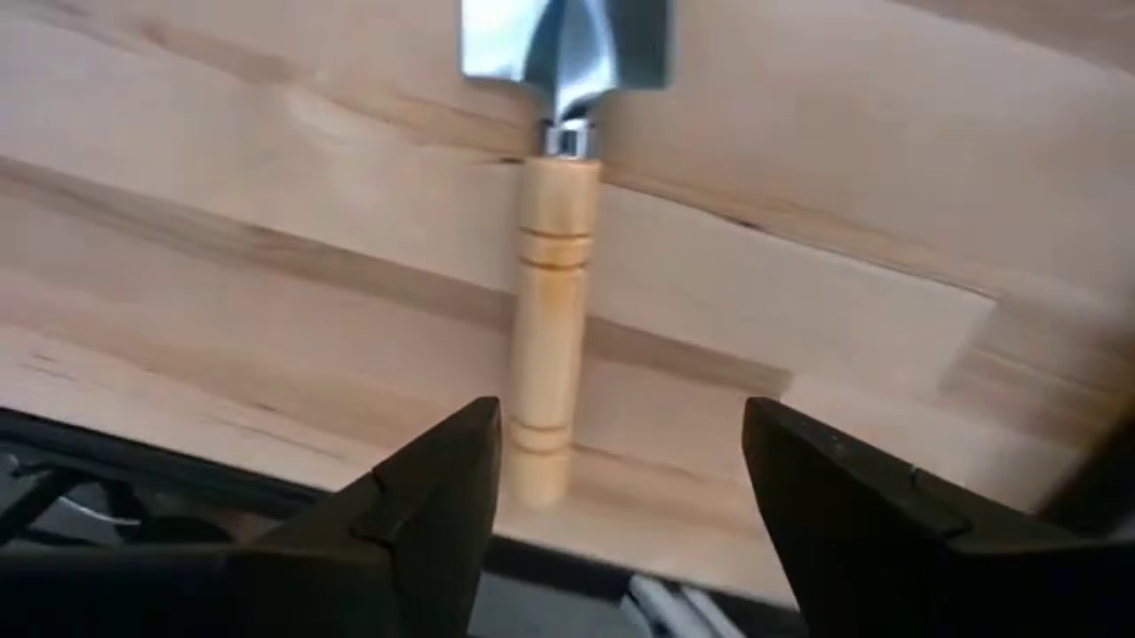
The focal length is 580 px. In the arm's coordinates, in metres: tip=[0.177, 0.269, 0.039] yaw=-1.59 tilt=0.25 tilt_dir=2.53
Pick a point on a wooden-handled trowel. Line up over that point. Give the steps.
Wooden-handled trowel: pixel (577, 50)
Where the gripper would land: (646, 281)
Gap right in the image ≈ -0.019 m
Gap up in the image ≈ 0.057 m
Image right, in the arm's axes = (cos(yaw), sin(yaw)) = (cos(-1.59), sin(-1.59)) = (-0.019, -1.000)
Image up, in the arm's axes = (-sin(yaw), cos(yaw)) = (1.000, -0.019)
Move = gap right · image right + gap up · image up = -0.019 · (-0.019, -1.000) + 0.057 · (1.000, -0.019) = (0.057, 0.018) m
New position = tip + move = (0.177, 0.269) + (0.057, 0.018) = (0.234, 0.287) m
Distance to move = √(0.057² + 0.018²) = 0.060 m
Lined up before the move (within 0.02 m)? 0.060 ≥ 0.02, so no
